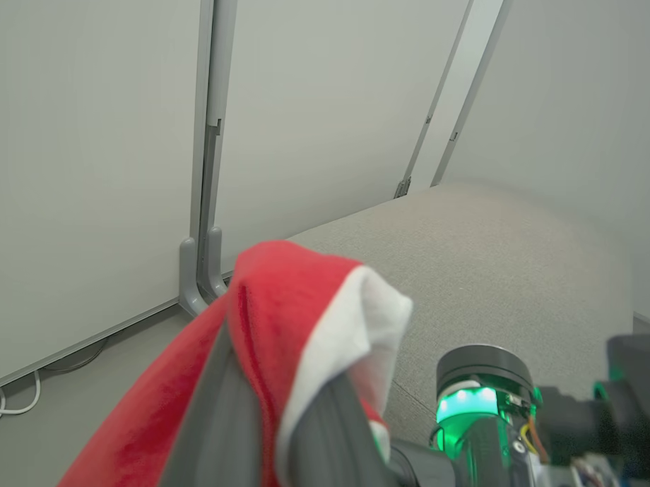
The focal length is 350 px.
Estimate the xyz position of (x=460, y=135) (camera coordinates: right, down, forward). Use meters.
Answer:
(0.533, -0.431, 1.434)

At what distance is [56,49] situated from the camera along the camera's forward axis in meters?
0.40

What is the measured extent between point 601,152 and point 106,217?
1378 millimetres

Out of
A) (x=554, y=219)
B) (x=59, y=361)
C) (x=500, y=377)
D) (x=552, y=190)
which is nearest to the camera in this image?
(x=500, y=377)

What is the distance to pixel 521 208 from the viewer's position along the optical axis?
1051mm

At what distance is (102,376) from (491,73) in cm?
151.1

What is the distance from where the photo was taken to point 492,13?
1.22 m

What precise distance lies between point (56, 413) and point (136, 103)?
1.910 ft

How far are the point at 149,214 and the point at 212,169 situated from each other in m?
0.16

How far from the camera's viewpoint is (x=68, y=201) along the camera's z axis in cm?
49.3

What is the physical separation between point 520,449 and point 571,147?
4.381 ft

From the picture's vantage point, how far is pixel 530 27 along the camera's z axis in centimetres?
116.4

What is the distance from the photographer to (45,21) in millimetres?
372

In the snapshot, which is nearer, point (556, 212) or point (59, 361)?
point (59, 361)

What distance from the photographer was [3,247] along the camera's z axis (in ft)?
1.46

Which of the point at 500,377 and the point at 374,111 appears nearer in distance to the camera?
the point at 500,377

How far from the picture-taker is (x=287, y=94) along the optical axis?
781mm

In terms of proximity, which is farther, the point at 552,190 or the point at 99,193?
the point at 552,190

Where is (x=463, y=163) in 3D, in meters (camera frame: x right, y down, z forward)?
(0.554, -0.325, 1.459)

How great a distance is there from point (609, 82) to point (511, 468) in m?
1.35

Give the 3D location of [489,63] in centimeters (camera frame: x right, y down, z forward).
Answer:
(58.3, -64.6, 127.8)

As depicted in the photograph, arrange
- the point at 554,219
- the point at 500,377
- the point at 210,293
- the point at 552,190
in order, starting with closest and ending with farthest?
the point at 500,377
the point at 210,293
the point at 554,219
the point at 552,190

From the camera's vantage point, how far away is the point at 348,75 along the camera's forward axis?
0.92m
